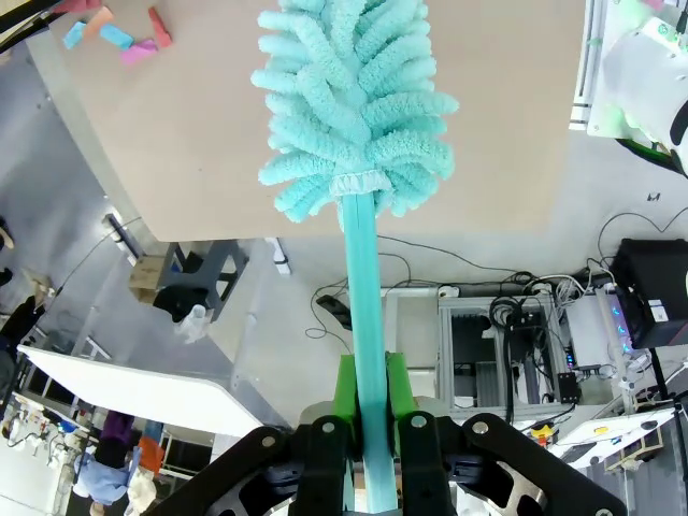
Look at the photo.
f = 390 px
From the camera's viewpoint, is the spot at pixel 76,198 closer in than the spot at pixel 157,467?
Yes
Let me know the depth of the spot at pixel 91,256.
Approximately 209cm
distance the spot at pixel 91,256 and the spot at pixel 157,467
Approximately 341cm
What distance is the spot at pixel 115,463 from the camera at?
Approximately 322cm
From the camera's point of view, which is nearer: the spot at pixel 663,443 or the spot at pixel 506,313?
The spot at pixel 506,313
